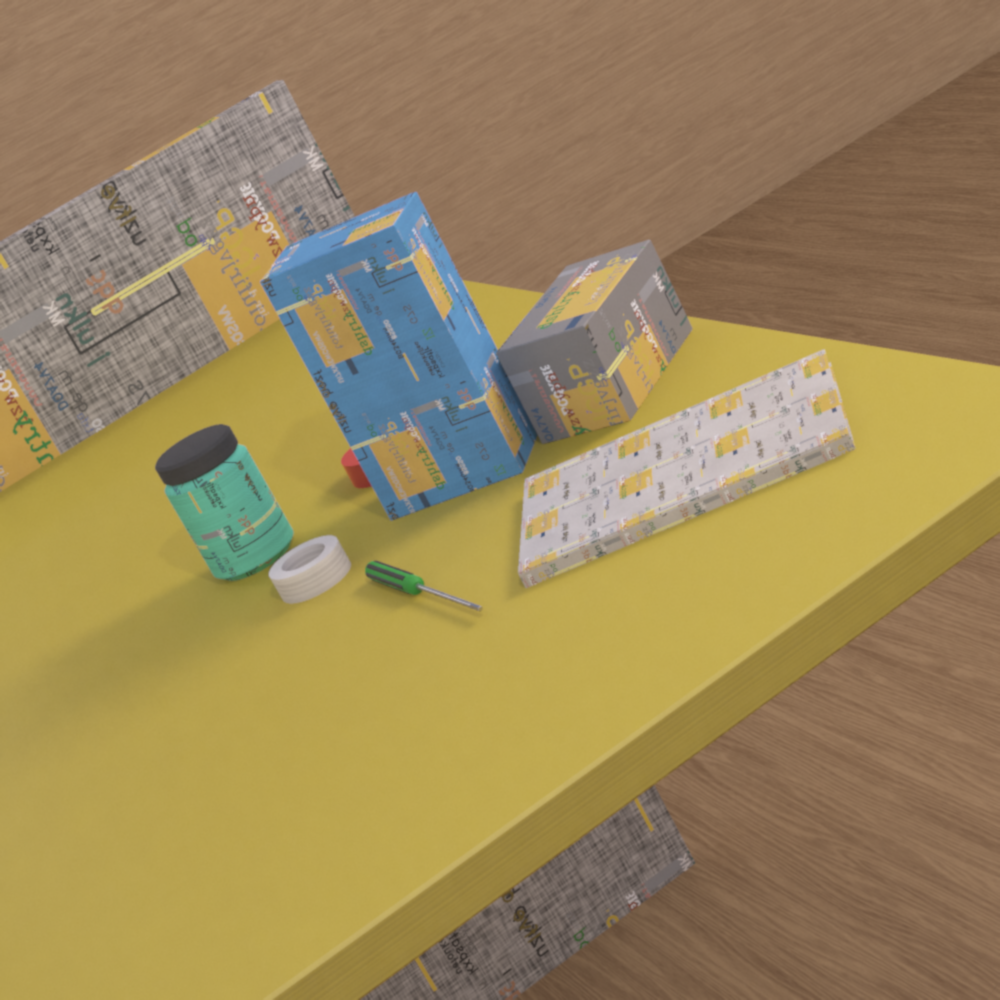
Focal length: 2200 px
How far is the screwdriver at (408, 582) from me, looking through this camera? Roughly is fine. 134 centimeters
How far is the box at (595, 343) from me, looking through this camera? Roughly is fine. 142 centimeters
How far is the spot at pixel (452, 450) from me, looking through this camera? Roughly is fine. 144 centimeters
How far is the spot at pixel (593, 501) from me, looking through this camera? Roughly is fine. 131 centimeters
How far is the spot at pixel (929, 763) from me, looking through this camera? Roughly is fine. 236 centimeters
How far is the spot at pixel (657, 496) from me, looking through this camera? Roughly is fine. 128 centimeters
